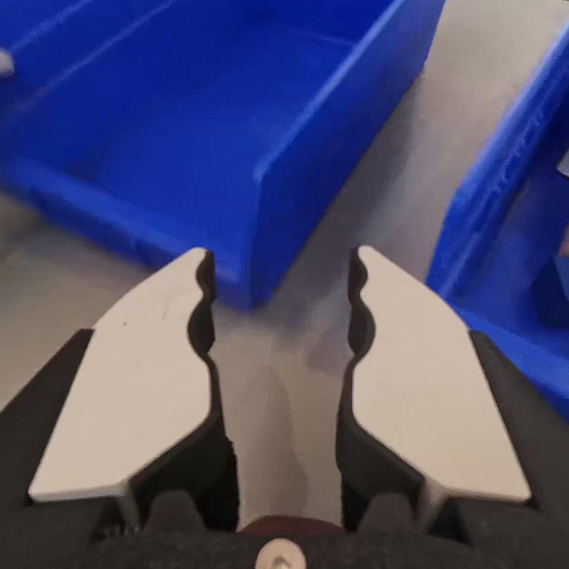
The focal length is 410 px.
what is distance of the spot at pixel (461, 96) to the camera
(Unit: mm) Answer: 316
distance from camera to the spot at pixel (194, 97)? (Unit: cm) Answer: 33.6
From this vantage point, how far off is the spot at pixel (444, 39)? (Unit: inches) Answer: 14.3
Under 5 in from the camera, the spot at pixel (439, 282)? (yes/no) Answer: No
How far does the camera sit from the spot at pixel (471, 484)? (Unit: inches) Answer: 2.4
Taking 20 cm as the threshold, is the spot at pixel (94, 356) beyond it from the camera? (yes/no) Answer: No
